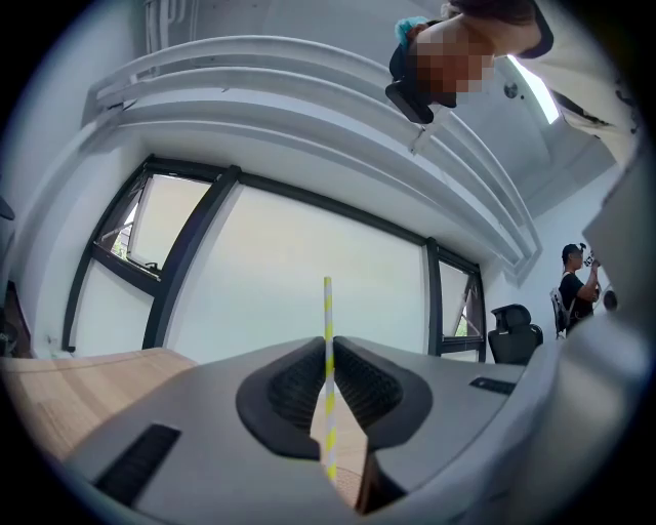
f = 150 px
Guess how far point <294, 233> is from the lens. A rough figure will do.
90cm
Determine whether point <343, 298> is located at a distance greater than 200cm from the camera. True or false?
false
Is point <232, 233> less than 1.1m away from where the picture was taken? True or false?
true
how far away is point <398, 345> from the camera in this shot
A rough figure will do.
84cm
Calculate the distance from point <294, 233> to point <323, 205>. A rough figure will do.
29cm
